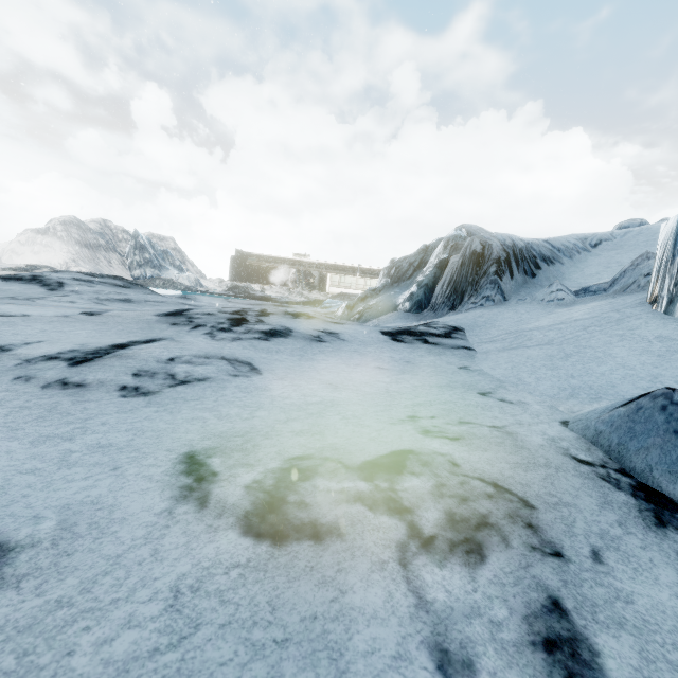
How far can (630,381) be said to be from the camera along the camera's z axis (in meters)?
3.25

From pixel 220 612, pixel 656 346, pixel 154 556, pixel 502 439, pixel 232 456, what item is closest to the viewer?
pixel 220 612

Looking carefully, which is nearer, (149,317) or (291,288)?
(149,317)

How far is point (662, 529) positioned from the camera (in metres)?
1.49

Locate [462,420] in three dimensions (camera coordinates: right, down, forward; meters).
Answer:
(0.88, 0.58, 2.42)

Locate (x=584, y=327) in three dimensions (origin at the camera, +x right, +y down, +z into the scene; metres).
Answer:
(3.89, -0.18, 5.38)

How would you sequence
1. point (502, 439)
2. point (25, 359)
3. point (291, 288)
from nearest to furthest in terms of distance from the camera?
1. point (502, 439)
2. point (25, 359)
3. point (291, 288)

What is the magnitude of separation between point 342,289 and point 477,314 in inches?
1572

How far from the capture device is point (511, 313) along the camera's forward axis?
7680 millimetres

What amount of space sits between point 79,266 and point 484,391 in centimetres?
3176

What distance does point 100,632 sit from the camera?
817 millimetres

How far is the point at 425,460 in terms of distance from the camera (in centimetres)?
169

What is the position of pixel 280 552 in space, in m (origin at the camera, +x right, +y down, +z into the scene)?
(-0.18, 0.67, 1.06)

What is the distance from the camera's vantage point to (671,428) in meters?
1.92

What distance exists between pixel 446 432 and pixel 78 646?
1842 mm

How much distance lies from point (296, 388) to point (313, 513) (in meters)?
1.67

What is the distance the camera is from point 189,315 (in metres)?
5.93

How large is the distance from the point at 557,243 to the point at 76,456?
539 inches

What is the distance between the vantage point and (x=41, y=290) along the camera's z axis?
9.44 meters

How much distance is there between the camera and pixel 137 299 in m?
10.3

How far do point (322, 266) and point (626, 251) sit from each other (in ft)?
132

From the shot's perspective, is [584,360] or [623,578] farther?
[584,360]

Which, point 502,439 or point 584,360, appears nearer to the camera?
point 502,439
